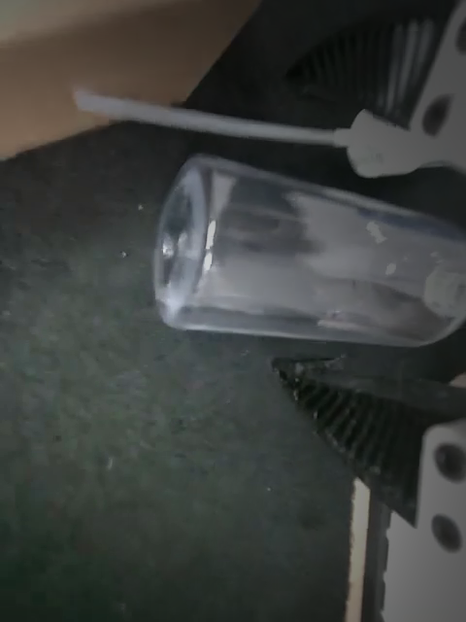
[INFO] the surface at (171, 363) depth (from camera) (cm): 12.5
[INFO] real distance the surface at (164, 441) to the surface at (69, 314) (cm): 4.4
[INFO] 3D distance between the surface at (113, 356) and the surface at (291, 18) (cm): 12.2
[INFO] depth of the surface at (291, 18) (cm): 14.5
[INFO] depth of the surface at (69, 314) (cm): 11.5
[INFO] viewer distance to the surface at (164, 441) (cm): 12.4
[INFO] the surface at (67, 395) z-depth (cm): 11.4
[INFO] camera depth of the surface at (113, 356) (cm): 11.9
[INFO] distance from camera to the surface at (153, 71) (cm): 10.0
